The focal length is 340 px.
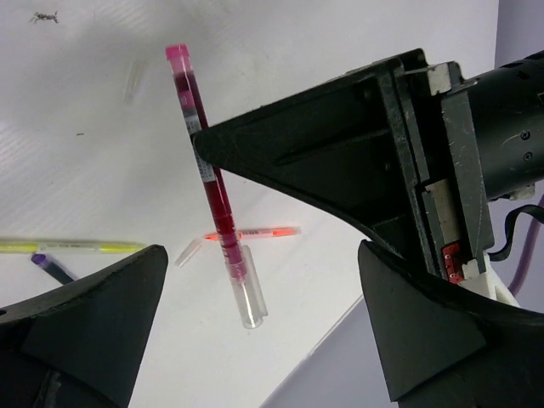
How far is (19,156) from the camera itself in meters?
0.243

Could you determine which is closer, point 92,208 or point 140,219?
point 92,208

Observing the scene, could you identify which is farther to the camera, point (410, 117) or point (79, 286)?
point (410, 117)

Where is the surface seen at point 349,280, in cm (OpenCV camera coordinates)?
(13.9, 13.6, 61.5)

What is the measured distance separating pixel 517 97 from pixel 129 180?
28.1 centimetres

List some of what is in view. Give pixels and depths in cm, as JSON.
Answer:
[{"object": "pen cap", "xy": [245, 293], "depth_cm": 17.1}, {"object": "tabletop", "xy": [340, 51], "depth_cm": 38.2}]

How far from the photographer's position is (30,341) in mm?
66

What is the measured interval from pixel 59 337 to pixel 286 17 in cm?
33.4

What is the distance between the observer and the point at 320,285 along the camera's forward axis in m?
0.559

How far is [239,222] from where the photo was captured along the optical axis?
396 millimetres

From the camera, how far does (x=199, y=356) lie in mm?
449

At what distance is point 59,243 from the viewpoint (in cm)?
28.4

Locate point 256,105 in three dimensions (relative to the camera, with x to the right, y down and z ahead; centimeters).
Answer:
(-1.8, -10.3, 34.5)

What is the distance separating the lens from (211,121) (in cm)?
32.2

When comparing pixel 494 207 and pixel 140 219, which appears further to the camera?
pixel 494 207

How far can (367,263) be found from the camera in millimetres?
135

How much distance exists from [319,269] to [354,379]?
0.776 feet

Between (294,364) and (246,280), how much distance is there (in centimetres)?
51.8
